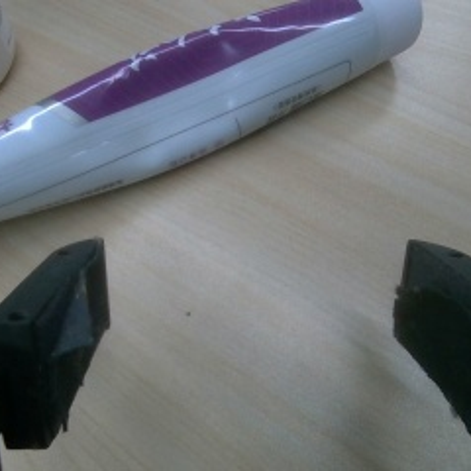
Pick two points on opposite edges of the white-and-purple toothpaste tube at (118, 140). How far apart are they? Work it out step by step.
Real size ≈ 3.4 cm
Edges: (91, 78), (135, 179)
Apparent size = √((135 - 91)² + (179 - 78)²) = 110 px
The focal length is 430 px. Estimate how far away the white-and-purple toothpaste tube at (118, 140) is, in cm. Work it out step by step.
Distance from the camera = focal length · real size / apparent size = 430 · 3.4 / 110 = 13.3 cm
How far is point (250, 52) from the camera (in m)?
0.14
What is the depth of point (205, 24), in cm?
18.9
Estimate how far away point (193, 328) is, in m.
0.13
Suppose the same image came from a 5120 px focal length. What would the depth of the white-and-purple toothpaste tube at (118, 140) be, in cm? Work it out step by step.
Distance from the camera = focal length · real size / apparent size = 5120 · 3.4 / 110 = 158.3 cm
